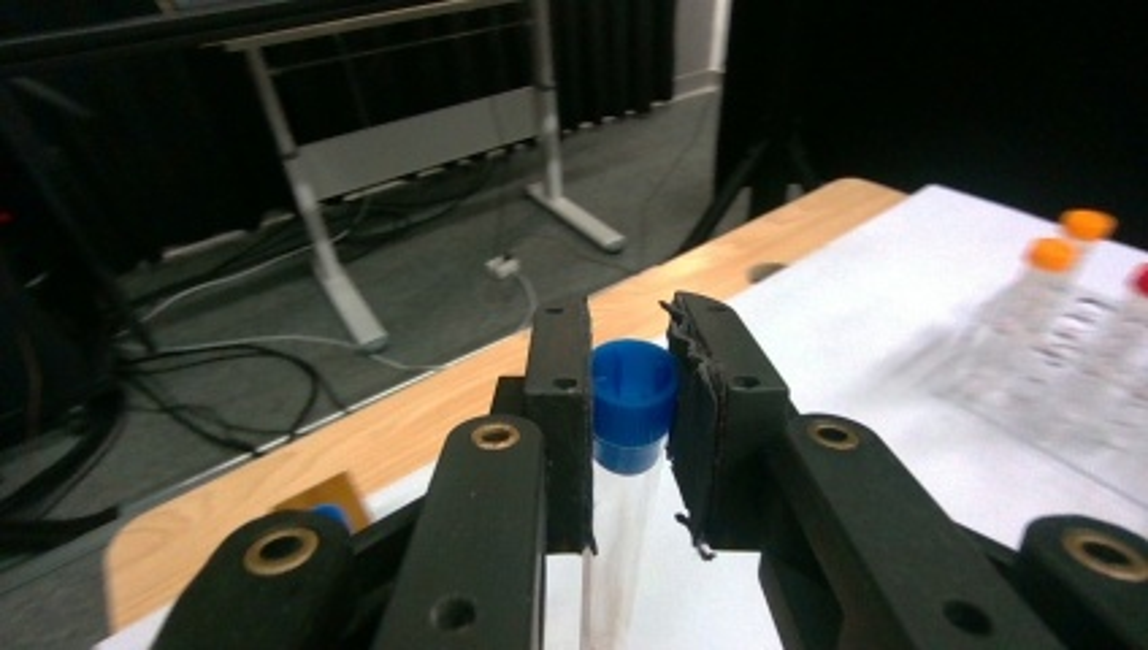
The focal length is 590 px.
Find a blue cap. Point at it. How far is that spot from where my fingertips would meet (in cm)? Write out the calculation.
Where the fingertips would meet: pixel (628, 359), depth ≈ 11.2 cm
Blue cap: pixel (634, 369), depth ≈ 9.8 cm
Ahead = object depth − fingertip depth = 9.8 − 11.2 = -1.4 cm
Right of the fingertips ≈ 0.0 cm
Down from the fingertips ≈ 0.1 cm
Distance = √(ahead² + right² + down²) = √((-1.4)² + 0.0² + 0.1²) = 1.4 cm
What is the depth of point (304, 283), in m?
1.657
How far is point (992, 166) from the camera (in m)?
1.032
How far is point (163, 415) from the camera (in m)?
1.276
